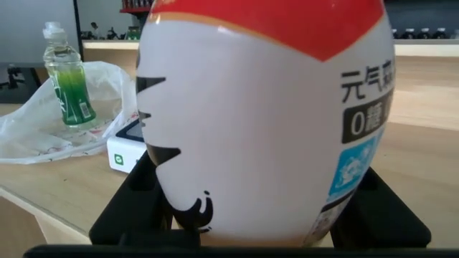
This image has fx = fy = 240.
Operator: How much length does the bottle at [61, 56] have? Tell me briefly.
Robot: 0.223 meters.
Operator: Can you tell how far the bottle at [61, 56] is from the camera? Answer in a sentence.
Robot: It's 0.478 meters away.
